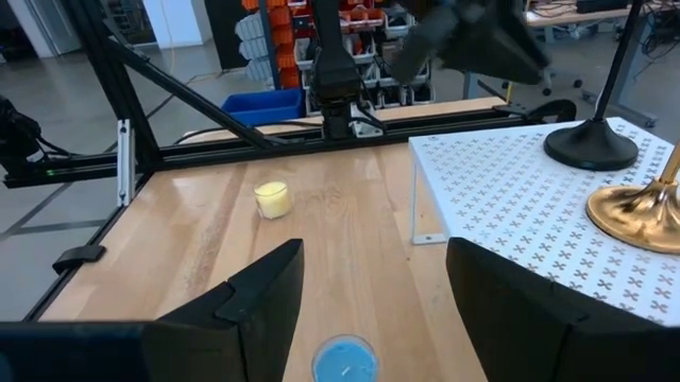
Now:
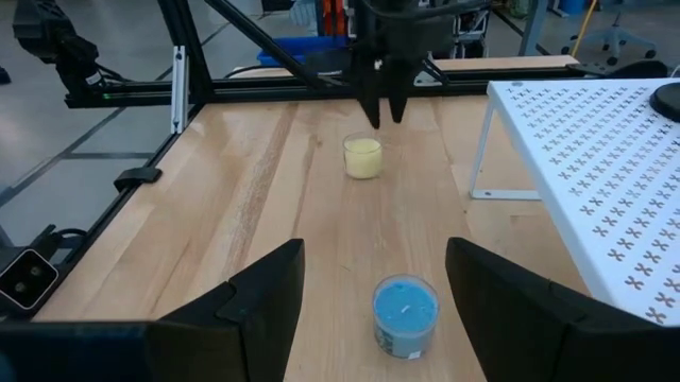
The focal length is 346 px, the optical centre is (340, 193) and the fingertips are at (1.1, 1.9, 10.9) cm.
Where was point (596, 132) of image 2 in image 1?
[498, 180]
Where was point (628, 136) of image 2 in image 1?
[525, 182]
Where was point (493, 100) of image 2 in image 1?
[413, 155]
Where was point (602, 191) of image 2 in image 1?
[500, 238]
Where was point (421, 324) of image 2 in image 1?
out of view
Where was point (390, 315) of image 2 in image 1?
[331, 379]
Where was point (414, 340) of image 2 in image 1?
out of view
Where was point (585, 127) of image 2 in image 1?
[490, 177]
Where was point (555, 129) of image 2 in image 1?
[463, 181]
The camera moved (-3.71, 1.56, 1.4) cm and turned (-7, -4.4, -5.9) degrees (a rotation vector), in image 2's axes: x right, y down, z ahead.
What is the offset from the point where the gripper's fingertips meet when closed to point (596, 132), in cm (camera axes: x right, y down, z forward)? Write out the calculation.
Match in image 1: (498, 180)
Lens distortion: small
Corrected for the turn = (498, 180) rotated by (7, 4.4, 5.9) degrees = (536, 155)
Parallax in x = 536 - 596 = -60 px
Pixels from centre = 536 - 340 = 196 px
Depth = (focal length * move right - pixels from centre * move ahead) / parallax = (346 * (-3.71) - 196 * 1.4) / (-60) = (-1283.66 - 274.4) / (-60) = -1558.06 / (-60) = 26.0 cm
Right of the camera ~ 19.6 cm
Down from the camera ~ -4.6 cm
Offset = (right, down, depth) - fingertips = (19.6, -4.6, 26.0) - (1.1, 1.9, 10.9) = (18.5, -6.5, 15.1) cm
Between the fingers? no
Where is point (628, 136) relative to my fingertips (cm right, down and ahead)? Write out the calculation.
Match in image 1: (525, 182)
Lens distortion: small
Corrected for the turn = (525, 182) rotated by (7, 4.4, 5.9) degrees = (565, 160)
Parallax in x = 565 - 628 = -63 px
Pixels from centre = 565 - 340 = 225 px
Depth = (focal length * move right - pixels from centre * move ahead) / parallax = (346 * (-3.71) - 225 * 1.4) / (-63) = (-1283.66 - 315) / (-63) = -1598.66 / (-63) = 25.4 cm
Right of the camera ~ 21.4 cm
Down from the camera ~ -4.3 cm
Offset = (right, down, depth) - fingertips = (21.4, -4.3, 25.4) - (1.1, 1.9, 10.9) = (20.3, -6.2, 14.5) cm
Between the fingers? no
